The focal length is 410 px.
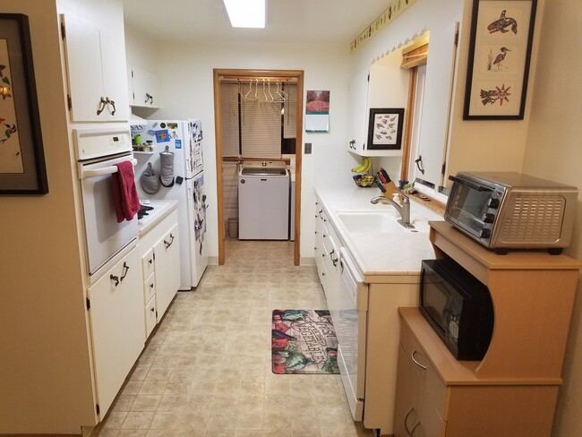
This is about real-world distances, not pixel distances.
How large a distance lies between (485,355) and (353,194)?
249 cm

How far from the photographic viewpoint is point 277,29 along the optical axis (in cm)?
342

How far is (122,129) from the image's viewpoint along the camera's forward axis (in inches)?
87.0

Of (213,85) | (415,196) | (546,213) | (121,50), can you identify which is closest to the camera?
(546,213)

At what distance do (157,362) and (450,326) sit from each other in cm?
198

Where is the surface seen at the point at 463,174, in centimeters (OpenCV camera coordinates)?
(66, -17, 155)

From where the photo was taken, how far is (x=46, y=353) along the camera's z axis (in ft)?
6.18

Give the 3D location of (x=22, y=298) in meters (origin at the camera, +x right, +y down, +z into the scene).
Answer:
(-1.20, 0.36, 1.82)

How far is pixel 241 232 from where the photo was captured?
5.45 metres

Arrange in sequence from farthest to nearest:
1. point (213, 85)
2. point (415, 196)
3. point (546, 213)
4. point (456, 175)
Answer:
point (213, 85), point (415, 196), point (456, 175), point (546, 213)

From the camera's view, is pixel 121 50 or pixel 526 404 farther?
pixel 121 50

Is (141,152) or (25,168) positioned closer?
(25,168)

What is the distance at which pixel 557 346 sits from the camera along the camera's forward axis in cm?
136

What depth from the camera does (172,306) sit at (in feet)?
11.5

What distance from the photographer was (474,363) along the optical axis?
4.70 ft

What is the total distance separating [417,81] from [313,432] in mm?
2584

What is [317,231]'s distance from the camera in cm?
413

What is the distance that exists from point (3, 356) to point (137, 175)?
6.09ft

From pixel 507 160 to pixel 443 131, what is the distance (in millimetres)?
292

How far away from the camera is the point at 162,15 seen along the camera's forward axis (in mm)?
3010

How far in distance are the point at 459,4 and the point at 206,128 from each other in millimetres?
2916

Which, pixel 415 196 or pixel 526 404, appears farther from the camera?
pixel 415 196

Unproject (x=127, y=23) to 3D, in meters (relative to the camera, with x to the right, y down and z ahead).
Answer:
(-1.28, -1.52, 3.19)
